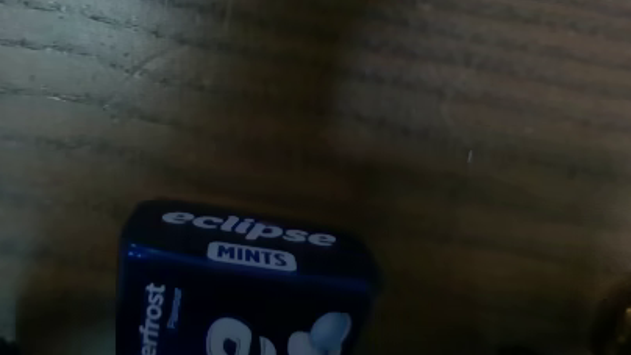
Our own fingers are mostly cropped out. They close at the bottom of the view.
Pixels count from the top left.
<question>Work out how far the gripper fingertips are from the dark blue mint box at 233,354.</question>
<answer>Approx. 2.4 cm</answer>
